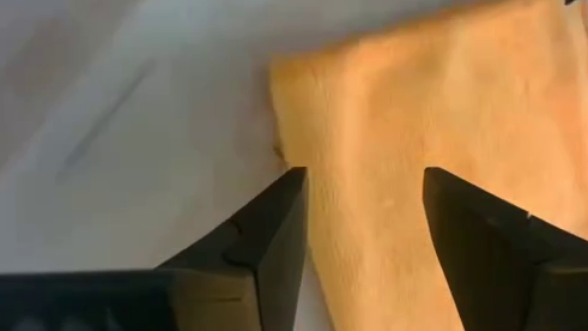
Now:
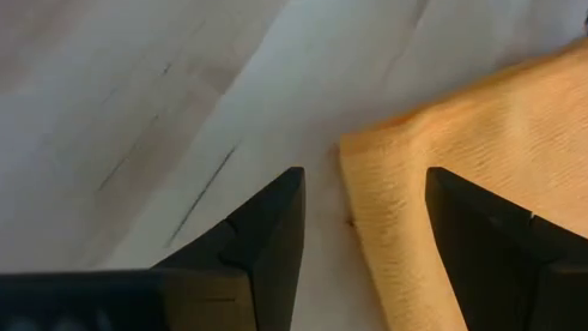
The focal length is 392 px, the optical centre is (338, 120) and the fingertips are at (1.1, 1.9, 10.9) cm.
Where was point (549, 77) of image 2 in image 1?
[491, 19]
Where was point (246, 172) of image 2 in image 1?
[162, 90]
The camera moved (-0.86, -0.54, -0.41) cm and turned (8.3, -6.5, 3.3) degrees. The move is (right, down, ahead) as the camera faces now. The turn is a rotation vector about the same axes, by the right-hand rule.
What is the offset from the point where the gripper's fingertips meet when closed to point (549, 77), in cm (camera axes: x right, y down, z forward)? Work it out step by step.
Match in image 1: (491, 19)
Lens distortion: small
Without the rotation = (491, 19) rotated by (-8.3, 6.5, -3.3) degrees = (535, 64)
Parallax in x = 535 - 549 = -14 px
Pixels from centre = 535 - 338 = 197 px
Depth = (focal length · move right - pixels from centre · move ahead) / parallax = (392 · (-0.86) - 197 · (-0.41)) / (-14) = (-337.12 - (-80.77)) / (-14) = -256.35 / (-14) = 18.3 cm
Right of the camera = (x - centre x) · depth / focal length = (549 - 338) · 18.3 / 392 = 9.9 cm
Down from the camera = (y - centre y) · depth / focal length = (77 - 120) · 18.3 / 392 = -2.0 cm
Offset = (right, down, depth) - fingertips = (9.9, -2.0, 18.3) - (1.1, 1.9, 10.9) = (8.8, -3.9, 7.4) cm
Between the fingers? no
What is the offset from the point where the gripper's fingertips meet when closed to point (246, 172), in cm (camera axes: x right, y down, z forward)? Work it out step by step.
Match in image 1: (162, 90)
Lens distortion: small
Without the rotation = (162, 90) rotated by (-8.3, 6.5, -3.3) degrees = (213, 156)
Parallax in x = 213 - 246 = -33 px
Pixels from centre = 213 - 338 = -125 px
Depth = (focal length · move right - pixels from centre · move ahead) / parallax = (392 · (-0.86) - (-125) · (-0.41)) / (-33) = (-337.12 - 51.25) / (-33) = -388.37 / (-33) = 11.8 cm
Right of the camera = (x - centre x) · depth / focal length = (246 - 338) · 11.8 / 392 = -2.8 cm
Down from the camera = (y - centre y) · depth / focal length = (172 - 120) · 11.8 / 392 = 1.6 cm
Offset = (right, down, depth) - fingertips = (-2.8, 1.6, 11.8) - (1.1, 1.9, 10.9) = (-3.9, -0.3, 0.9) cm
Between the fingers? maybe
